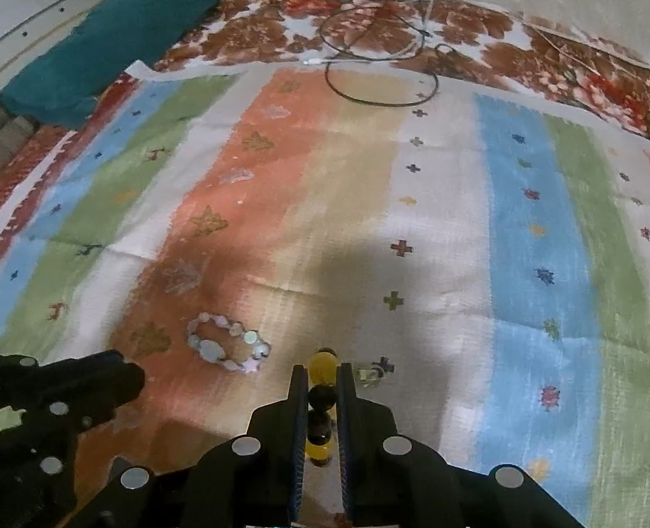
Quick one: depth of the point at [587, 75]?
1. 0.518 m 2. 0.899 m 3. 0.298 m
1.
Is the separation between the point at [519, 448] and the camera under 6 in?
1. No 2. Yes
1.
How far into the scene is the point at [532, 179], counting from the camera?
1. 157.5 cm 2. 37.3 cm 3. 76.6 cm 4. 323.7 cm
2.
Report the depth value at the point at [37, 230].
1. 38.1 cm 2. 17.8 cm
1.
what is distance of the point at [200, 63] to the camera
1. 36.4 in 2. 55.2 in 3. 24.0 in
3.
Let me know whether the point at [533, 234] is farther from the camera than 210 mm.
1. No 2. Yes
2.
